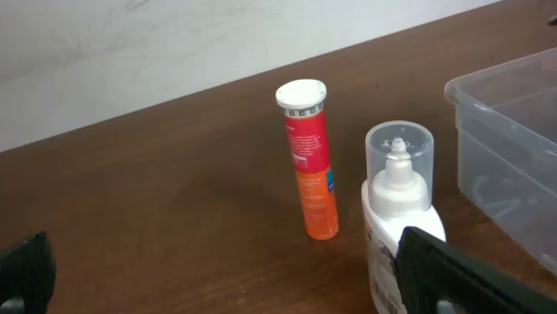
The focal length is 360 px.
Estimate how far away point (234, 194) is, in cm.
38.1
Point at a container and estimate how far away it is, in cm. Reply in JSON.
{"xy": [514, 99], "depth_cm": 28.3}
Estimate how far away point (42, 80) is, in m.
0.58
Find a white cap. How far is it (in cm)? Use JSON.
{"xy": [398, 139], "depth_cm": 17.0}
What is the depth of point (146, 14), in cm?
56.1
